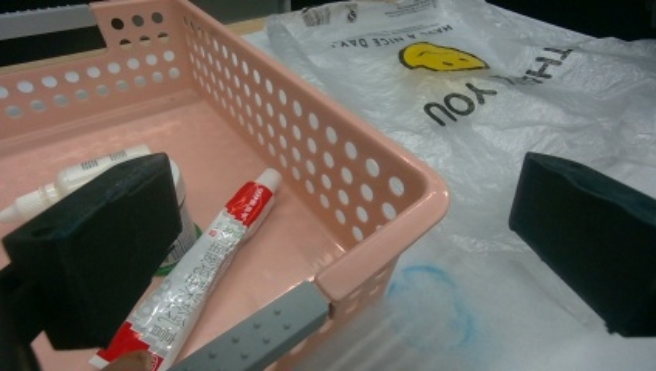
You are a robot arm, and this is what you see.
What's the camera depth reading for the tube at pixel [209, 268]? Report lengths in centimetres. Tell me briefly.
About 17.2 centimeters.
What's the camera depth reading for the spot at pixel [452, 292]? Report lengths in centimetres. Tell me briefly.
18.6 centimeters, roughly.
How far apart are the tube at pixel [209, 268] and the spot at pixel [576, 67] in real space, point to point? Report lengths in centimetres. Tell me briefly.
That's roughly 45.3 centimeters.
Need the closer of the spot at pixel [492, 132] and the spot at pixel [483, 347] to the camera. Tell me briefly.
The closer one is the spot at pixel [483, 347].
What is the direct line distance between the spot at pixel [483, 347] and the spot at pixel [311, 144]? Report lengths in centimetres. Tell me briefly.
The distance is about 13.6 centimeters.
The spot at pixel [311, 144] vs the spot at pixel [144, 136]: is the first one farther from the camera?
No.
